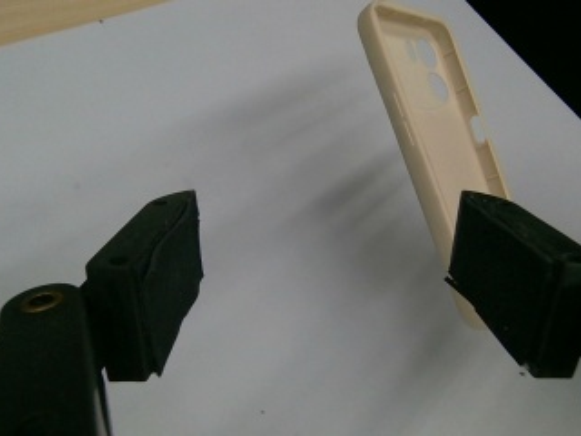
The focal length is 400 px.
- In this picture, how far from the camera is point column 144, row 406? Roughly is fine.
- Maybe 0.20 meters.
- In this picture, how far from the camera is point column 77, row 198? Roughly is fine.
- Maybe 0.23 meters.
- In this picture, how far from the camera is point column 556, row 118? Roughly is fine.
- Maybe 0.43 meters.
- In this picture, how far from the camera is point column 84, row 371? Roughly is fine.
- Maybe 0.06 meters.
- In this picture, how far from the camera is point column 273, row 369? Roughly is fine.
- Maybe 0.23 meters.
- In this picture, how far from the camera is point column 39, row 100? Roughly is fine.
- Maybe 0.25 meters.
